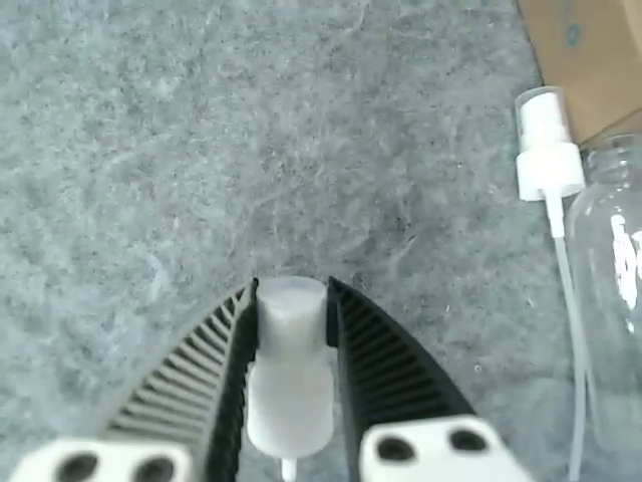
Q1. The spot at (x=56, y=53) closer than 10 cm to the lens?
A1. no

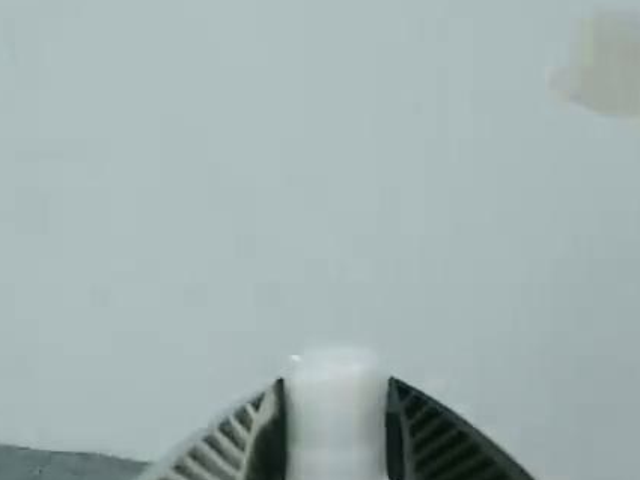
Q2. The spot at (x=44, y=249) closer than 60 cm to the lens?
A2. yes

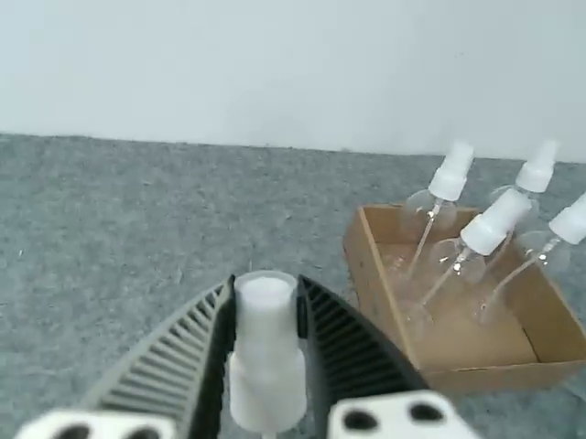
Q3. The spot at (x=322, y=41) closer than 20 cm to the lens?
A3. no

